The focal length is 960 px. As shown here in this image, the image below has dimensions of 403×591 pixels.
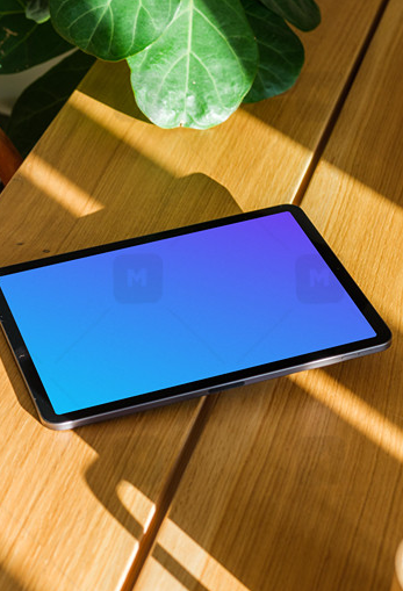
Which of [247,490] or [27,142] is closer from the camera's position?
[247,490]

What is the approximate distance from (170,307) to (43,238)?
0.59 feet

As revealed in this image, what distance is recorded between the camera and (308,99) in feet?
4.20

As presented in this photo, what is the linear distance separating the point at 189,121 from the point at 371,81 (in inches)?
11.8

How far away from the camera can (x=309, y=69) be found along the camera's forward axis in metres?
1.34

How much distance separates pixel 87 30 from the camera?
1.10m

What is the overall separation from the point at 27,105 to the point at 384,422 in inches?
32.4

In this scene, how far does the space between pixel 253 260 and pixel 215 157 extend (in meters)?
0.20

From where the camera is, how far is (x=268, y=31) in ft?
4.08

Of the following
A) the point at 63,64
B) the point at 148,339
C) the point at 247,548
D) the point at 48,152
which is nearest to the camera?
the point at 247,548

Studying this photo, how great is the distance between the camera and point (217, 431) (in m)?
0.88

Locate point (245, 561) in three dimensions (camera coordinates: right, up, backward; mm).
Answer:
(35, -215, -787)

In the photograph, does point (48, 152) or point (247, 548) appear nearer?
point (247, 548)

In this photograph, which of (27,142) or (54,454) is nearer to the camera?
(54,454)

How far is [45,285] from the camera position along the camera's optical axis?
98cm

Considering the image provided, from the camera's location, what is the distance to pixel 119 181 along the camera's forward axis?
1.13 metres

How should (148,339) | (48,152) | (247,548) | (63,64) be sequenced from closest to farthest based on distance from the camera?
(247,548) < (148,339) < (48,152) < (63,64)

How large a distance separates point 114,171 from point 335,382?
392 millimetres

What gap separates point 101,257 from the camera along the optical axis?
3.33 ft

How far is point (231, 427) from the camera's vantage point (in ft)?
2.90

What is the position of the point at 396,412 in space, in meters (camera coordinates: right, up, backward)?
(0.18, -0.11, -0.91)

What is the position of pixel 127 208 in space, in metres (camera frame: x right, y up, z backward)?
(-0.09, 0.10, -1.10)

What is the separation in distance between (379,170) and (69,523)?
0.60m
